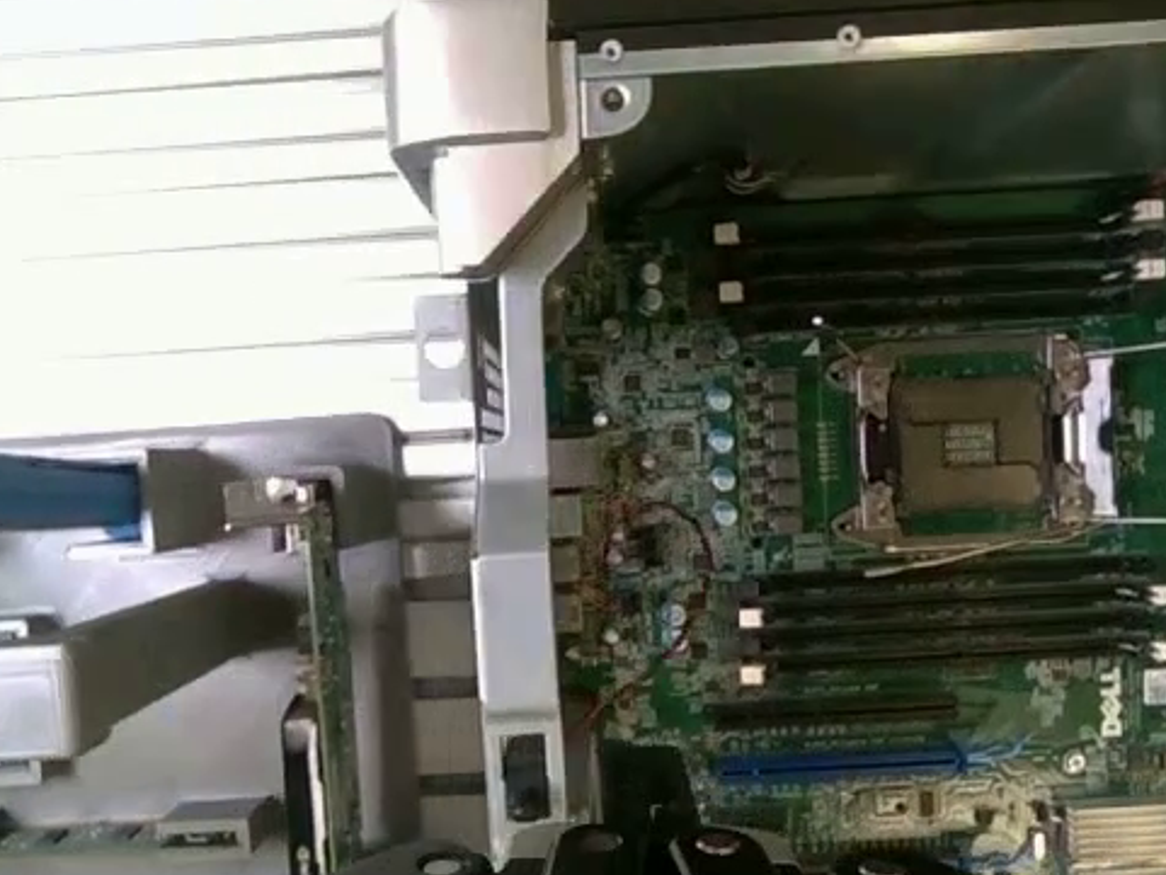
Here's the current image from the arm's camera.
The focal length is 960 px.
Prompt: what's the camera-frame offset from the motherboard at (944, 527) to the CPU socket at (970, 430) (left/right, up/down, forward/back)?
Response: Right 0.9cm, up 3.5cm, back 0.2cm

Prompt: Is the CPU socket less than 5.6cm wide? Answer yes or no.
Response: No

